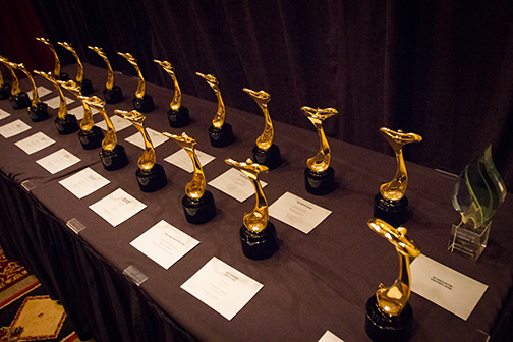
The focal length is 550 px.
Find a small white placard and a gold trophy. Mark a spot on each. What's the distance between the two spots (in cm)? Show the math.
Small white placard: pixel (222, 287), depth ≈ 132.6 cm
Gold trophy: pixel (258, 218), depth ≈ 136.8 cm
Gap in the image plane ≈ 18.6 cm
Depth gap = 136.8 − 132.6 = 4.2 cm
Total distance = √(gap in the image plane² + depth gap²) = √(18.6² + 4.2²) = 19.1 cm
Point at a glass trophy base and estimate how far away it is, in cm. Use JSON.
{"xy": [469, 239], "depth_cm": 128.0}
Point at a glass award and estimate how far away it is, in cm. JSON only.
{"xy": [475, 205], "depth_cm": 123.9}
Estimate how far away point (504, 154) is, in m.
1.715
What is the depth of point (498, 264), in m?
1.275
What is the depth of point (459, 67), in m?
1.686
